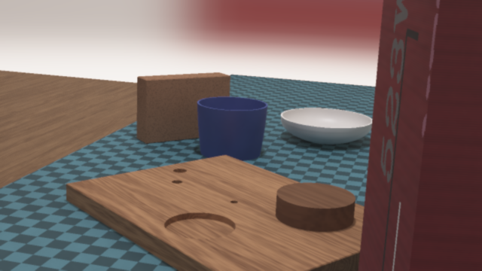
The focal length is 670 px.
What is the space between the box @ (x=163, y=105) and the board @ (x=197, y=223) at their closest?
approx. 0.09 m
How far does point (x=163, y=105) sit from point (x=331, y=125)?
approx. 0.18 m
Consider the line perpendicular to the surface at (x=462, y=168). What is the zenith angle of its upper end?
approx. 90 deg
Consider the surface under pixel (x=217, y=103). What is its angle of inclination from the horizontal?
approx. 87 deg
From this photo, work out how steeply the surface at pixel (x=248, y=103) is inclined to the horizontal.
approx. 87 deg
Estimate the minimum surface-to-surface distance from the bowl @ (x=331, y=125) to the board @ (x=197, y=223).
approx. 0.10 m
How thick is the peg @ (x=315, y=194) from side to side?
approx. 0.05 m
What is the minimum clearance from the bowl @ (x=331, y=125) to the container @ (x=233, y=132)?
approx. 0.04 m
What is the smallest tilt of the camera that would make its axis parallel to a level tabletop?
approx. 14 deg
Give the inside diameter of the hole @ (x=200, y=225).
approx. 0.04 m
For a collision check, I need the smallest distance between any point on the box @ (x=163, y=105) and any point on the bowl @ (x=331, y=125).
approx. 0.05 m
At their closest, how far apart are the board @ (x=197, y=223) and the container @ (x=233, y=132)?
approx. 0.02 m
